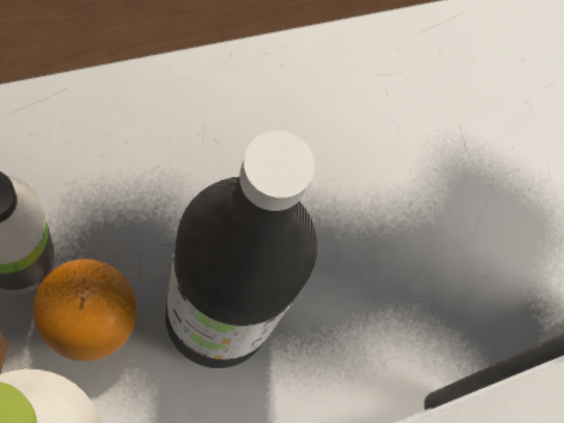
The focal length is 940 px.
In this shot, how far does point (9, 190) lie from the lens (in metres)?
0.54

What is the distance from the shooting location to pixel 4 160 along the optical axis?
2.258ft

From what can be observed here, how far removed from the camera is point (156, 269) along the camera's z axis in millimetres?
679

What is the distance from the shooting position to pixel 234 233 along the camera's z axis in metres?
0.45

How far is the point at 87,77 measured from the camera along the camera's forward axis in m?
0.72

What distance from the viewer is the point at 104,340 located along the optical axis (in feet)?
1.99

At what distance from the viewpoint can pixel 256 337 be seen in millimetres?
573

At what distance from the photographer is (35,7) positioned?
5.167ft
